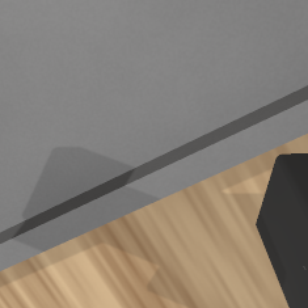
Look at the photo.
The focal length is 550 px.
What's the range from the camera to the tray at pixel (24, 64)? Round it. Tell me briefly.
Depth: 13 centimeters.
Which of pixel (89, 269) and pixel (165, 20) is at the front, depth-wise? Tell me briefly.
Pixel (165, 20), I think.
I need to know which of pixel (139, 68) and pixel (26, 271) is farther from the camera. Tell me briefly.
I'd go with pixel (26, 271).
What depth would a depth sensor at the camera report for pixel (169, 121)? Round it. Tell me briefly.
Roughly 13 centimeters.
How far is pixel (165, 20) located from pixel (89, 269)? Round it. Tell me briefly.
roughly 7 centimeters
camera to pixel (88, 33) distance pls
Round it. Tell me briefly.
Around 13 centimeters.
